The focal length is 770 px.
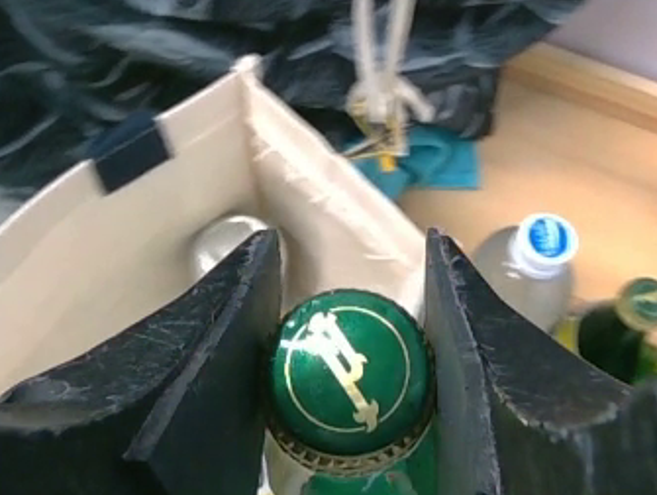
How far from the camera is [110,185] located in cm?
37.8

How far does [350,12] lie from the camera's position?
0.514 meters

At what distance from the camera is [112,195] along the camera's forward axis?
1.265ft

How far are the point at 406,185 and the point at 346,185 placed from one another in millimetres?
265

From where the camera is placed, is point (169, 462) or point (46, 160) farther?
point (46, 160)

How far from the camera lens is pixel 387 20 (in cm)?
45.5

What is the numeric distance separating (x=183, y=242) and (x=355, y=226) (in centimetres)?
13.7

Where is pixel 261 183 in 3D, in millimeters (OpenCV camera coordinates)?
(-40, -39, 469)

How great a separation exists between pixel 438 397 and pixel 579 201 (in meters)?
0.561

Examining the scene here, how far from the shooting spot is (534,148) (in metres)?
0.668

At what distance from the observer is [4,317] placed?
0.380m

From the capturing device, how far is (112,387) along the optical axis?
0.080m

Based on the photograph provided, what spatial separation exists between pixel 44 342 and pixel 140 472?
384 millimetres

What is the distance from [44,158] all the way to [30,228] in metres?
0.219

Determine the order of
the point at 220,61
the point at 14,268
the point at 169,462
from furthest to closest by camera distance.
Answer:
1. the point at 220,61
2. the point at 14,268
3. the point at 169,462

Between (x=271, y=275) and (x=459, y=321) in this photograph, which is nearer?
(x=459, y=321)

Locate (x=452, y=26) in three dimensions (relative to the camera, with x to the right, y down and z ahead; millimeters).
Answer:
(87, -155, 524)

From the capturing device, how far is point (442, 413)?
0.391ft

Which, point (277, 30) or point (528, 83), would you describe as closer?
point (277, 30)

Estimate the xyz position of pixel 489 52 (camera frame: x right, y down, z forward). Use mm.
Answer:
(114, -138, 529)

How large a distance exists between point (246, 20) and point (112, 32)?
85 mm

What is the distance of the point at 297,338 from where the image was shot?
12.2 centimetres

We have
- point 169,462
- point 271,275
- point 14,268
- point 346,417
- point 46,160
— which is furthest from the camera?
point 46,160
